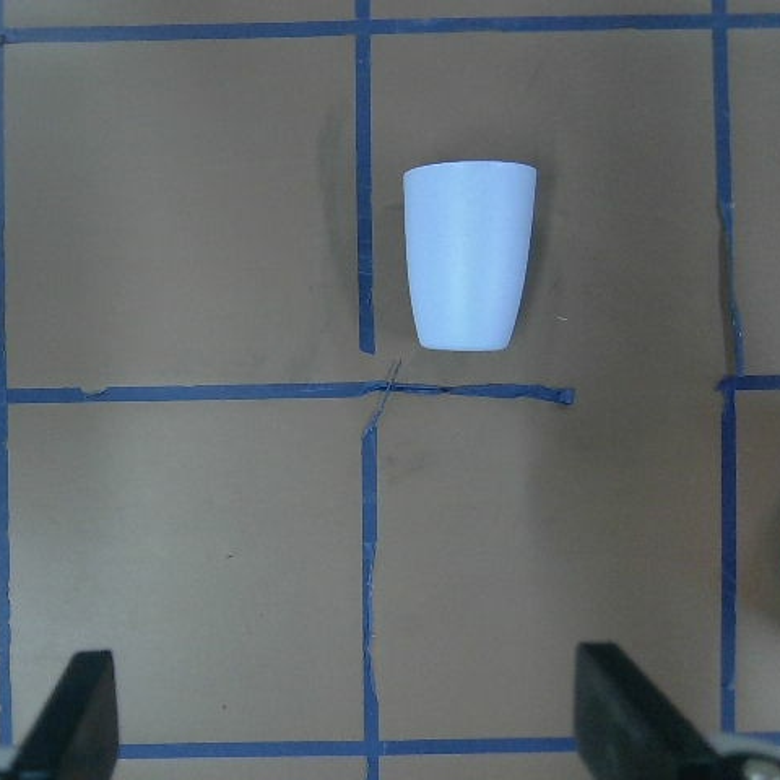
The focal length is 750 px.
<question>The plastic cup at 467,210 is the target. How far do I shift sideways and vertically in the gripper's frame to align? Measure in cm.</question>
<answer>The gripper should go 9.0 cm right and 13.3 cm up.</answer>
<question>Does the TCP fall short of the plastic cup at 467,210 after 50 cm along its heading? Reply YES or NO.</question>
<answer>NO</answer>
